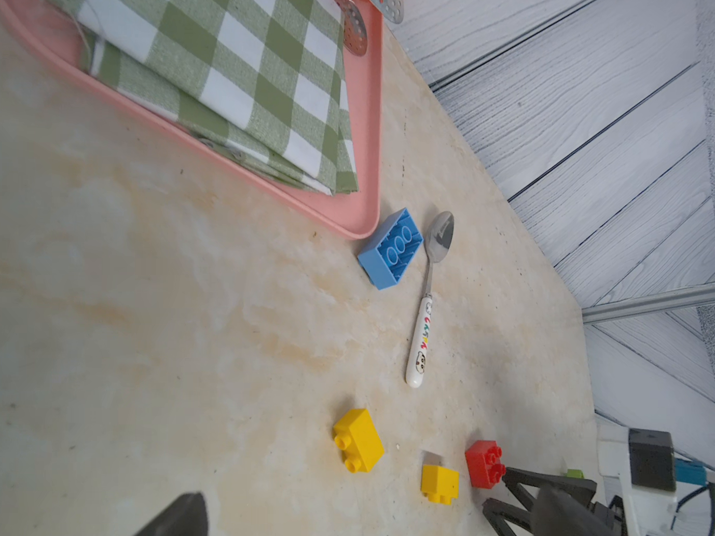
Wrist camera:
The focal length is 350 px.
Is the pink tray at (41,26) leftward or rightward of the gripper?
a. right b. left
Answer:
b
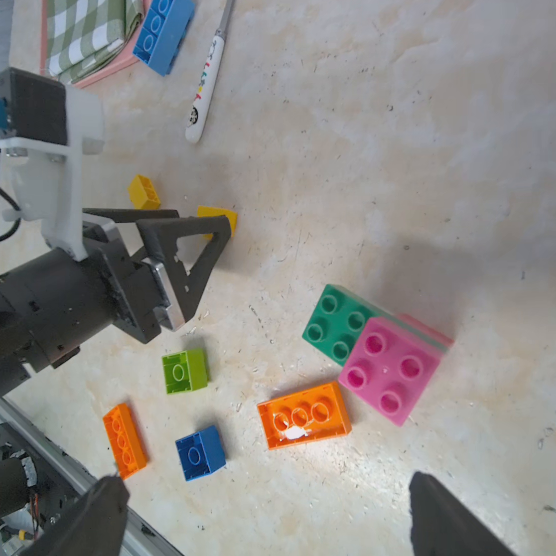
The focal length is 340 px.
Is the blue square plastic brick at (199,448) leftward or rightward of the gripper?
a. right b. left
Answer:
b
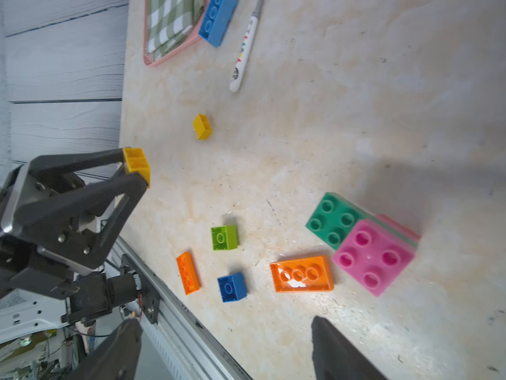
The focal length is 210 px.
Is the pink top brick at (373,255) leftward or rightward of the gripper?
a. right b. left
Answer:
a
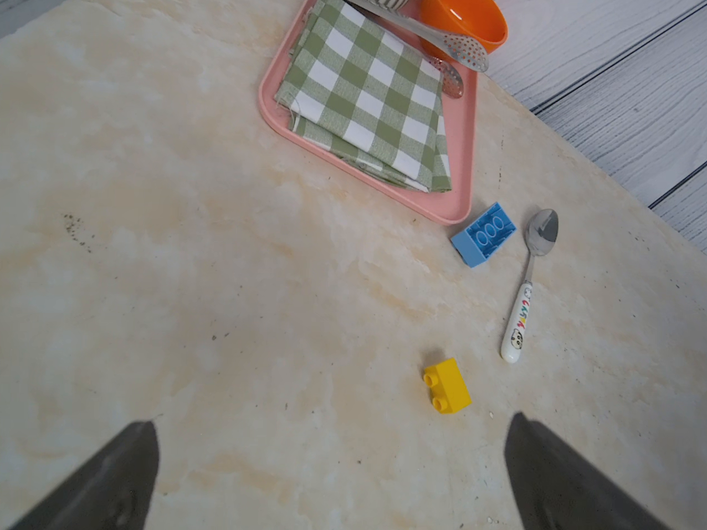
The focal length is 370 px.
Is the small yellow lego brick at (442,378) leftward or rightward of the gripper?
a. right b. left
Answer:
a
